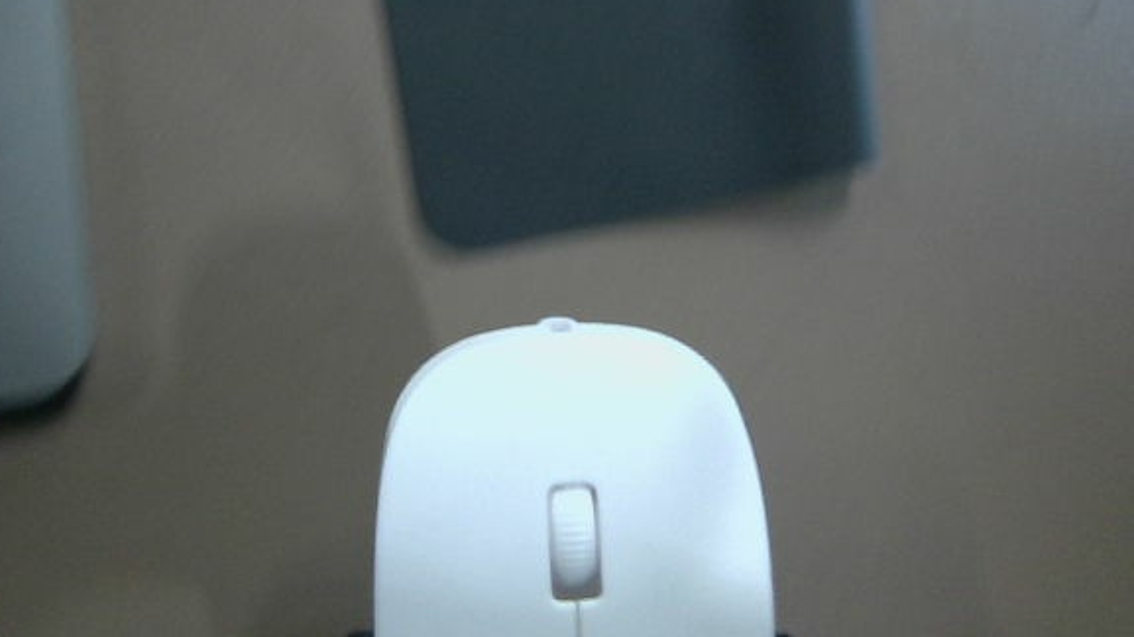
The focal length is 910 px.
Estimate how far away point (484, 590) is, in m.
0.123
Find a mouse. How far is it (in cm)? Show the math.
Pixel: (565, 498)
Endpoints: (380, 484), (761, 484)
Size in pixels = 761 − 380 = 381 px
Physical size ≈ 5.4 cm
Depth = focal length × physical size / size in pixels = 910 × 5.4 / 381 = 12.9 cm
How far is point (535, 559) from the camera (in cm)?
12.4
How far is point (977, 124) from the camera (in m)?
0.268
